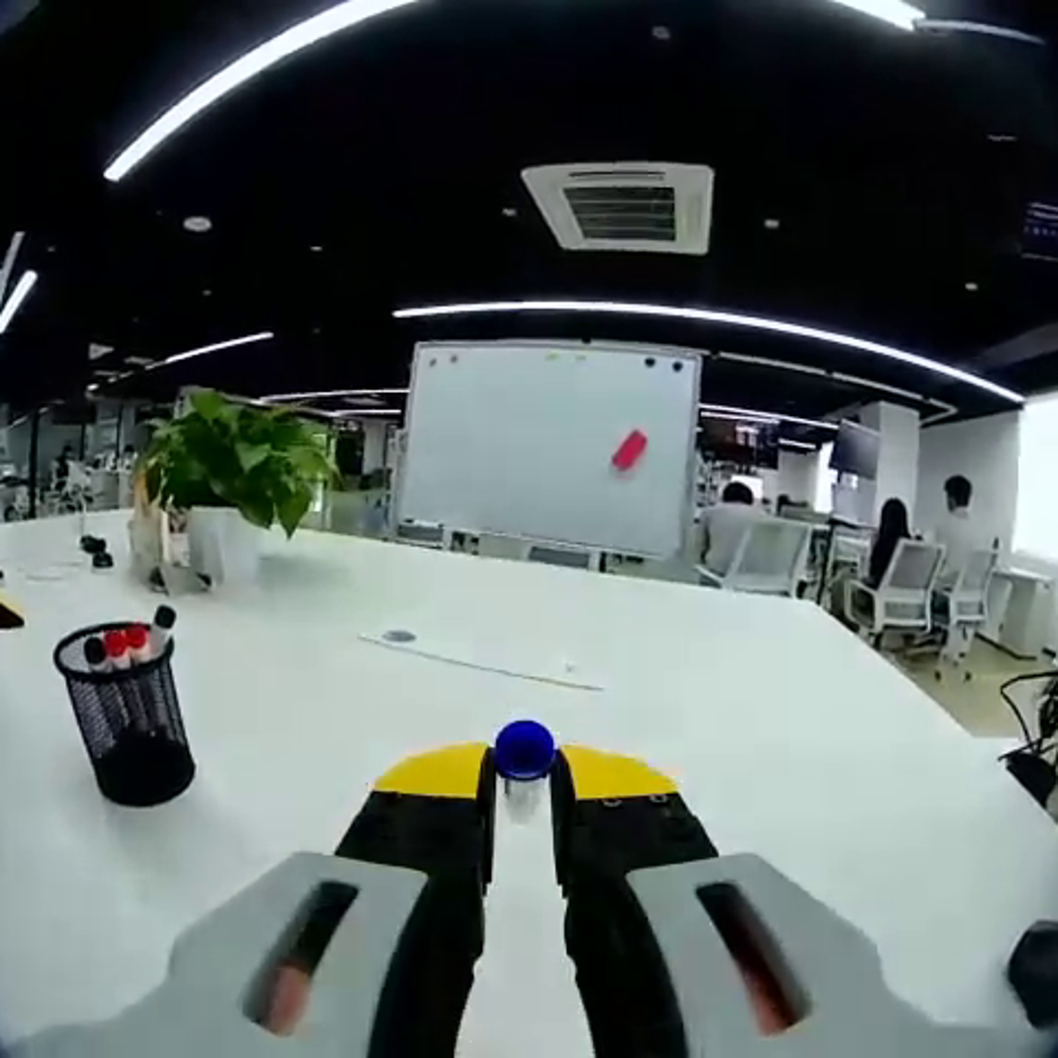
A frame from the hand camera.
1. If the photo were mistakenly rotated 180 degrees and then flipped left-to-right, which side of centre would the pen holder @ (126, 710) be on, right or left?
left
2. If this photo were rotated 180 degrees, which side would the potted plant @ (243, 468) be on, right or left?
right
